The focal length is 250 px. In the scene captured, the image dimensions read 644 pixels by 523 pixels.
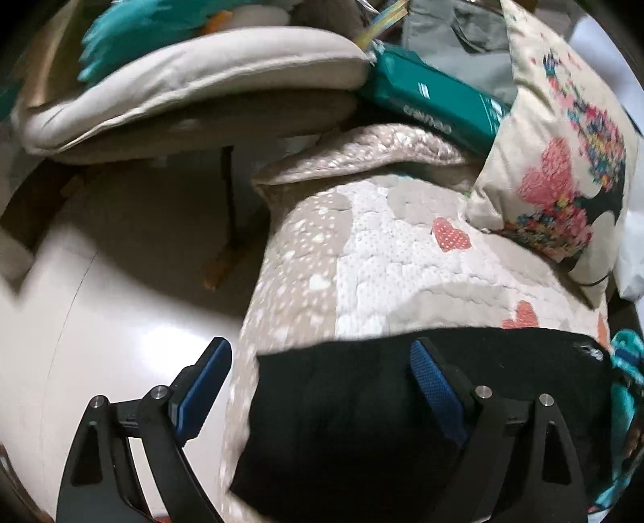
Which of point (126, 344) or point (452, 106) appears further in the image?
point (126, 344)

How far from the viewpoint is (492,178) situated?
19.8 centimetres

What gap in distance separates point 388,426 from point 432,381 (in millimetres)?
41

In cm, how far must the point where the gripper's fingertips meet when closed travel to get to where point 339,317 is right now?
2.7

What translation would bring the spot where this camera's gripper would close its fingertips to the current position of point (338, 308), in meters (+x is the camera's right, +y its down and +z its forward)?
(0.011, -0.011, 0.026)

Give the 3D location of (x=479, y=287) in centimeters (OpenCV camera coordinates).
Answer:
(13.4, 1.4, 17.9)

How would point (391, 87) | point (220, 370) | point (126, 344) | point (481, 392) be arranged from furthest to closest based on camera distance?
point (126, 344) → point (391, 87) → point (220, 370) → point (481, 392)

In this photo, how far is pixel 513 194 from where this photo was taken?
0.189 m

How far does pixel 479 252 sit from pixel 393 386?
15.8 cm

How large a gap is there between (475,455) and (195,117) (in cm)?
25.1

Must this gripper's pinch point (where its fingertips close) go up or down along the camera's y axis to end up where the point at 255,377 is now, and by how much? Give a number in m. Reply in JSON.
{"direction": "down", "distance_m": 0.036}

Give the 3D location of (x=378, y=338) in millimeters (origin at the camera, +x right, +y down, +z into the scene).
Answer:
(34, 41, 142)

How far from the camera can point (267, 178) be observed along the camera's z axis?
0.217m

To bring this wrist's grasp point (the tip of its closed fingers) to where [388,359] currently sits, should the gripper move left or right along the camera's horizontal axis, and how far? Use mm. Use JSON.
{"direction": "right", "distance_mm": 38}

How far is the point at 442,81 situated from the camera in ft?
0.712

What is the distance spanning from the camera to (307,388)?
4.77 inches

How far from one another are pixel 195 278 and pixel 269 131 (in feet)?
1.297

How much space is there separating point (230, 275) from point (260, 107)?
0.396m

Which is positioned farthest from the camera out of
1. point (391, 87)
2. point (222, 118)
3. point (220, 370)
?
point (391, 87)

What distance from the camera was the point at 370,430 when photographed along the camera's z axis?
106mm

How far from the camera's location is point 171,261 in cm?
49.0

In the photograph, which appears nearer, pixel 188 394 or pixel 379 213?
pixel 188 394

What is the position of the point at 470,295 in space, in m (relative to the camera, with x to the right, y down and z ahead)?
(0.120, 0.020, 0.172)

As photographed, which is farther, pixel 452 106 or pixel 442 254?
pixel 452 106

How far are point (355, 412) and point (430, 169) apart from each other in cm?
25.1

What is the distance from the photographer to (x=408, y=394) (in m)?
0.116

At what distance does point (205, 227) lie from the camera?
1.816 ft
